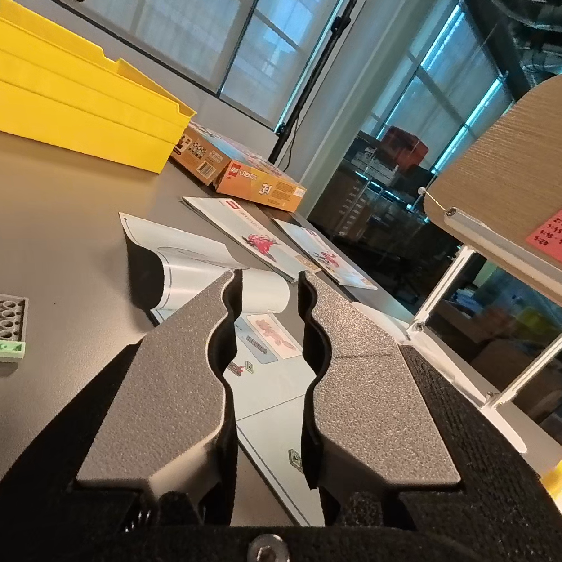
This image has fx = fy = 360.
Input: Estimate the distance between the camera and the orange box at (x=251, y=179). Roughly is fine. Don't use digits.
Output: Sixty-seven centimetres
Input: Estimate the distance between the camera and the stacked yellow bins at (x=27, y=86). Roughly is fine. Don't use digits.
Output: Thirty-seven centimetres
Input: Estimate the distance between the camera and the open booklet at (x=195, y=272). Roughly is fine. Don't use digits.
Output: Twenty-seven centimetres
